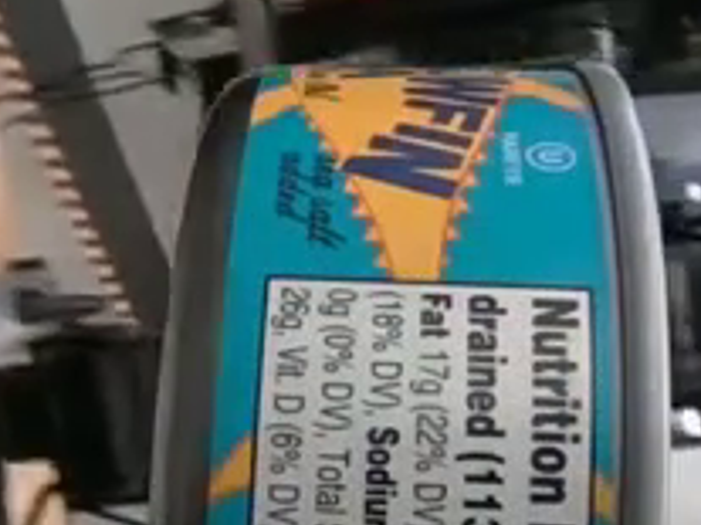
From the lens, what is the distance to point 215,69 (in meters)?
0.99

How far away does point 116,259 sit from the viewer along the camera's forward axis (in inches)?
118.42

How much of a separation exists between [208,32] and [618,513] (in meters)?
0.97

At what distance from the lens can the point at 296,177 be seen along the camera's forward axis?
8.6cm

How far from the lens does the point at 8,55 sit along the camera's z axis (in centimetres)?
265.1

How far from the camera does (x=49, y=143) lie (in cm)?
279.4

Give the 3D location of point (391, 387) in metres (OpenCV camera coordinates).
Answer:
(0.003, 0.009, 0.078)

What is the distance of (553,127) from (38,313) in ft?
2.11

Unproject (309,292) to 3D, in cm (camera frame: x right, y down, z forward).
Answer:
(-0.3, 0.2, 8.0)

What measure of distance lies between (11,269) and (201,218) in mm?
670

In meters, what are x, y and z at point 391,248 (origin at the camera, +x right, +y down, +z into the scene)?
(0.003, -0.001, 0.082)

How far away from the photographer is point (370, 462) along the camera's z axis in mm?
76

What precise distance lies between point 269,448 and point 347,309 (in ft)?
0.04

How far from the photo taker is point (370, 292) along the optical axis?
0.264 ft

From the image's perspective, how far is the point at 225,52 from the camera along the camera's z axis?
0.98m

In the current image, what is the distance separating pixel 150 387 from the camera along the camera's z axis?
0.57 meters

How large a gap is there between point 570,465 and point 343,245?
2.3 cm
